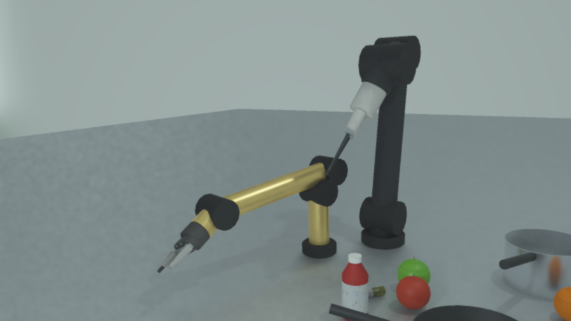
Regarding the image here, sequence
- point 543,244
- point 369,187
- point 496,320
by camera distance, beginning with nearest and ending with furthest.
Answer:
point 496,320, point 543,244, point 369,187

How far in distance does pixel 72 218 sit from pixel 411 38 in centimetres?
146.4

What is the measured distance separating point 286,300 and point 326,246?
300 mm

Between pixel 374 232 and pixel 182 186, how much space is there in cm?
119.9

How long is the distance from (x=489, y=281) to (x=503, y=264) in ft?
0.815

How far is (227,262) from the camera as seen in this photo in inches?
56.53

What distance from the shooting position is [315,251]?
144.1 cm

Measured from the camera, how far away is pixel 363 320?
0.984m

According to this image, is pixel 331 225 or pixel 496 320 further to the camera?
pixel 331 225

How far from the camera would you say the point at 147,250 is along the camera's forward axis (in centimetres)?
155.3

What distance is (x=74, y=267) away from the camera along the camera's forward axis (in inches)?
56.54

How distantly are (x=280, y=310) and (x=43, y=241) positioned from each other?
99.2 cm

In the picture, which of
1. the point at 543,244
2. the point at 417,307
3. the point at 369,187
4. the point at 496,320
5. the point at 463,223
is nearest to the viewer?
the point at 496,320

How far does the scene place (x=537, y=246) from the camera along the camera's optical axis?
131.9cm

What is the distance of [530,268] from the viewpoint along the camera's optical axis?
1.162 m

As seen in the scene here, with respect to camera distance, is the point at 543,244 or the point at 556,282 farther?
the point at 543,244

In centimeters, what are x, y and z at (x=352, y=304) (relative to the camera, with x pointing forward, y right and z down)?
(107.2, 15.1, 32.4)

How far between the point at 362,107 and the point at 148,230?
3.131ft

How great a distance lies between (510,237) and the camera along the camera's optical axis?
1.301 meters

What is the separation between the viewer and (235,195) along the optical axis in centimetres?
127.9

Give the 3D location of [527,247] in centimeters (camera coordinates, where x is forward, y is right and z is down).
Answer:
(132.4, 67.1, 24.1)

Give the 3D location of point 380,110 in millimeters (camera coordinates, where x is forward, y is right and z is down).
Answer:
(1520, 301, -159)

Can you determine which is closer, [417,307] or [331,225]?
[417,307]
